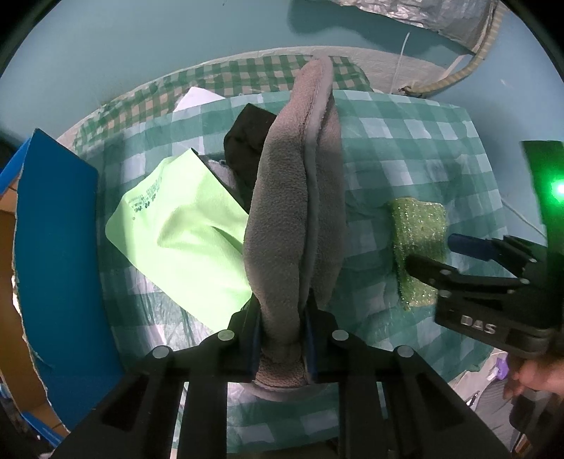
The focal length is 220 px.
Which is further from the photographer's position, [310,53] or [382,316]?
[310,53]

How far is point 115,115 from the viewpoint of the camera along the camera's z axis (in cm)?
52.1

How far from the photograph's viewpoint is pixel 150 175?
0.179m

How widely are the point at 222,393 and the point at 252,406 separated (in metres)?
0.155

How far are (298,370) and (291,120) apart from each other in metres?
0.127

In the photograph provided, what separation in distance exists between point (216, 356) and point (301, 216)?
7.0cm

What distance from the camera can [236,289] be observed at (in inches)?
6.60

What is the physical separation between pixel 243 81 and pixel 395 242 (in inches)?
26.62

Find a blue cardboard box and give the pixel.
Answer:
[56,254]

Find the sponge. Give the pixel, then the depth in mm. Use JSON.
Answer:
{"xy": [419, 230], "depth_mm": 178}

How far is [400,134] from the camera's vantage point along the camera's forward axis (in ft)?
0.678

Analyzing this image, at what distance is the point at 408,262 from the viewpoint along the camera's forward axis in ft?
0.534

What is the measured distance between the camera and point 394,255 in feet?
0.607

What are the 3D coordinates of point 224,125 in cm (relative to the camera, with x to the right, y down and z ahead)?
(-5.7, -11.3, 19.4)

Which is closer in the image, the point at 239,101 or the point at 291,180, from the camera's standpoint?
the point at 291,180

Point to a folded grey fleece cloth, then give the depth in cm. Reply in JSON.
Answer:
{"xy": [296, 197], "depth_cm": 9.9}

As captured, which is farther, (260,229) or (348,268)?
(348,268)

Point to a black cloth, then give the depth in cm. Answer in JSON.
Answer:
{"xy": [246, 141], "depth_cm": 14.4}

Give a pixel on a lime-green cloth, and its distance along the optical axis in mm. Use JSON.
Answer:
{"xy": [186, 243], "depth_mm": 155}

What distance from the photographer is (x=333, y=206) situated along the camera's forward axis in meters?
0.118

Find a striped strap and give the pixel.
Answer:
(485,49)

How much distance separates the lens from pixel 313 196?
0.340 feet

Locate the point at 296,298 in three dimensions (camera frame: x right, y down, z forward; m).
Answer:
(0.008, 0.029, 0.102)
